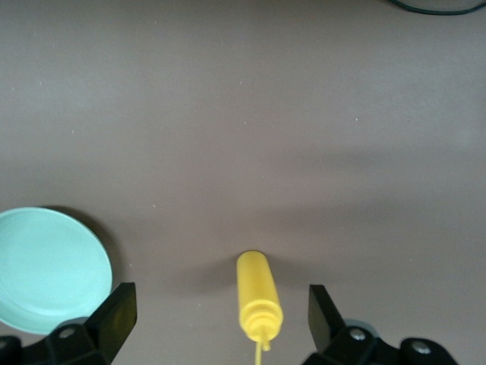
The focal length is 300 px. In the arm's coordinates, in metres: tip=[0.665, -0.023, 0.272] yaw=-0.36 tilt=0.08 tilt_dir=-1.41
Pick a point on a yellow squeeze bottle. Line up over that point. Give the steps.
Yellow squeeze bottle: pixel (260, 309)
Where the gripper would land: (228, 190)
Gap right in the image ~ 0.034 m
Gap up in the image ~ -0.105 m
Image right, in the arm's axes = (cos(yaw), sin(yaw)) = (cos(-0.36), sin(-0.36)) = (0.936, -0.352)
Image up, in the arm's axes = (-sin(yaw), cos(yaw)) = (0.352, 0.936)
Move = gap right * image right + gap up * image up = 0.034 * (0.936, -0.352) + (-0.105) * (0.352, 0.936) = (-0.005, -0.110) m
New position = tip + move = (0.665, -0.023) + (-0.005, -0.110) = (0.660, -0.133) m
Length of the move = sqrt((-0.005)**2 + (-0.110)**2) = 0.110 m
Lined up before moving (within 0.02 m)? 0.110 >= 0.02, so no
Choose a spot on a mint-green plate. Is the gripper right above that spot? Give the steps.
Mint-green plate: pixel (55, 262)
Where the gripper would land: (228, 190)
Gap right in the image ~ -0.263 m
Gap up in the image ~ -0.105 m
Image right, in the arm's axes = (cos(yaw), sin(yaw)) = (cos(-0.36), sin(-0.36)) = (0.936, -0.352)
Image up, in the arm's axes = (-sin(yaw), cos(yaw)) = (0.352, 0.936)
Move = gap right * image right + gap up * image up = -0.263 * (0.936, -0.352) + (-0.105) * (0.352, 0.936) = (-0.283, -0.006) m
New position = tip + move = (0.665, -0.023) + (-0.283, -0.006) = (0.382, -0.029) m
Length of the move = sqrt((-0.283)**2 + (-0.006)**2) = 0.283 m
Lined up (within 0.02 m)? 0.283 >= 0.02, so no
